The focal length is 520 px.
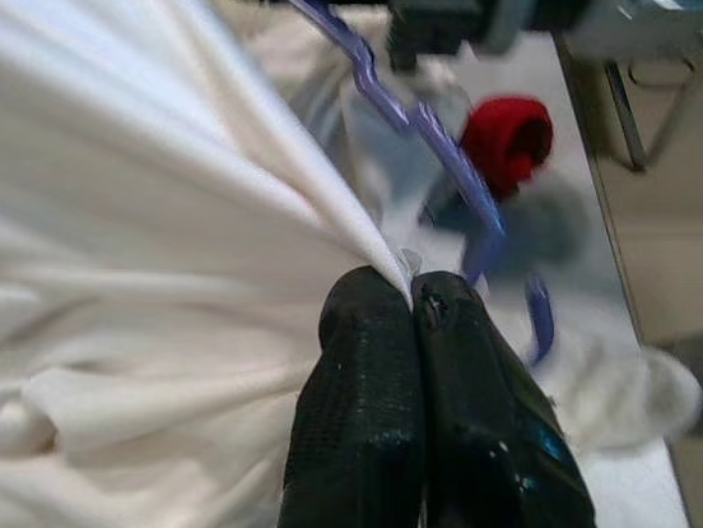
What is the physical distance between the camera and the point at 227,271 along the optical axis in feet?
0.362

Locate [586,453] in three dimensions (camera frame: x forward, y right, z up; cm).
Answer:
(24.1, 11.0, -8.8)

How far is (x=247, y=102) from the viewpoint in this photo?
10.2 centimetres

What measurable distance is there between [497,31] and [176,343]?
13.5 cm

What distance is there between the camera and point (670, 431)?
0.796 feet

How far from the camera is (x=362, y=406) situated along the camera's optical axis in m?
0.060

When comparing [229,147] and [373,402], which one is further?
[229,147]

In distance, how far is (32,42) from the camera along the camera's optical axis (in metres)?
0.096

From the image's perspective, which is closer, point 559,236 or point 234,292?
point 234,292

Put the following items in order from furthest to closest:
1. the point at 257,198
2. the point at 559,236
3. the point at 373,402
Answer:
the point at 559,236 > the point at 257,198 > the point at 373,402

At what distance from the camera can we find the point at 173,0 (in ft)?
0.367

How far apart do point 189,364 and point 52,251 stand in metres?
0.038

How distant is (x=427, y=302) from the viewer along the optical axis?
0.080 meters

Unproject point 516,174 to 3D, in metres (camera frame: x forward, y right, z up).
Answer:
(0.299, 0.096, 0.052)

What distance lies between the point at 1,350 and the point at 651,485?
25.8cm

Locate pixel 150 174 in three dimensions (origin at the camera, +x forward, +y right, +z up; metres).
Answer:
(0.102, -0.039, 0.018)

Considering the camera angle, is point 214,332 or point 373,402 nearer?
point 373,402

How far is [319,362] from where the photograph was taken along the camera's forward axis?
71 millimetres

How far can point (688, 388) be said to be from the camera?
247 mm

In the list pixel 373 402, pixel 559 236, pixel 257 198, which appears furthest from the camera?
pixel 559 236

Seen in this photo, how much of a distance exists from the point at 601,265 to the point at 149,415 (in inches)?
10.03

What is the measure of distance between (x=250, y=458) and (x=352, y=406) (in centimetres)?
7.1
